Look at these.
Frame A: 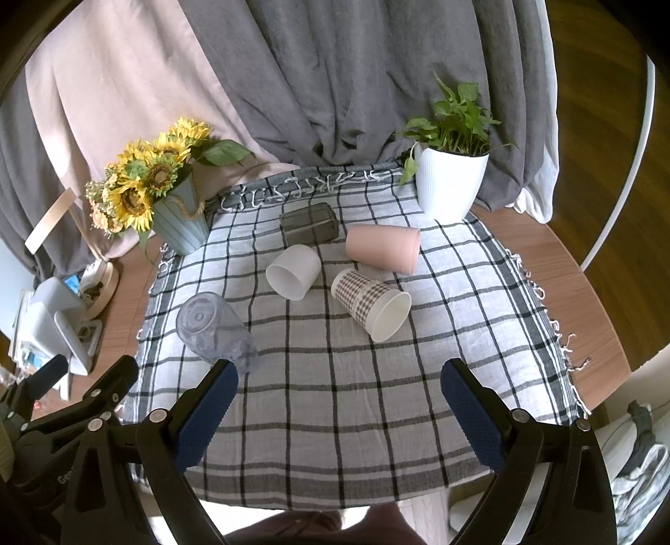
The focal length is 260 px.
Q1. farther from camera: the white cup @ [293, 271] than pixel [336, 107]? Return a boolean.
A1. false

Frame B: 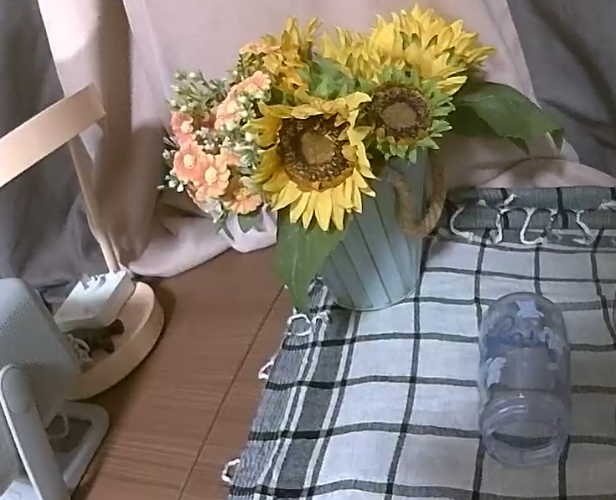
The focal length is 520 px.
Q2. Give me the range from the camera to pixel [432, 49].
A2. 384 millimetres

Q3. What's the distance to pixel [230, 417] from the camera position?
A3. 433 millimetres

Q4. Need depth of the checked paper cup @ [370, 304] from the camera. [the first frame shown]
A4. 300 millimetres

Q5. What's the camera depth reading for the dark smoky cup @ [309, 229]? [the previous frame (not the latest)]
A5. 424 millimetres

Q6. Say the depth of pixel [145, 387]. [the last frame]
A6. 507 millimetres

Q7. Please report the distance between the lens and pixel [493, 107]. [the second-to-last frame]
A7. 340 millimetres

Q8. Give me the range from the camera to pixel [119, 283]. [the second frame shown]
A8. 595 millimetres

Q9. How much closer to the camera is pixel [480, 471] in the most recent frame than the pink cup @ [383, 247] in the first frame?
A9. 54 millimetres

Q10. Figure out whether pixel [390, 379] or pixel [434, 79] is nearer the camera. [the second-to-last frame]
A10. pixel [390, 379]

